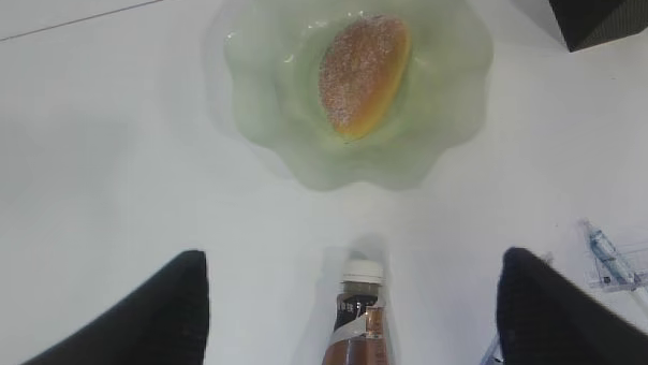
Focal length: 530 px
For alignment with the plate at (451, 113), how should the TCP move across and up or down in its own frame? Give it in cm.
It's 8.7 cm right and 6.1 cm down.
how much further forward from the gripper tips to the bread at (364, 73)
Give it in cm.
30.6 cm more.
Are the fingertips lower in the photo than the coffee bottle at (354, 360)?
No.
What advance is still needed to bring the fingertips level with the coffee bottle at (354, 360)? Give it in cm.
Something like 20.0 cm.
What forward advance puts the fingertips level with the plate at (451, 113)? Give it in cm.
33.0 cm along the approach axis.
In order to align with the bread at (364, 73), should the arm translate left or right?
From what I can see, right.
